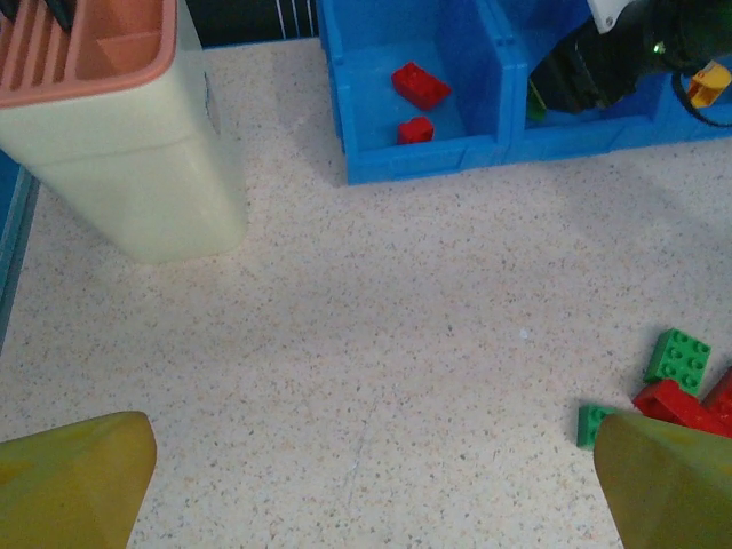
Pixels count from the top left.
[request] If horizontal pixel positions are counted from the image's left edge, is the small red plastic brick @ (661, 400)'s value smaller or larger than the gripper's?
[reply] larger
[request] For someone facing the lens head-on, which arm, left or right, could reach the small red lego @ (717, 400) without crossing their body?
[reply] left
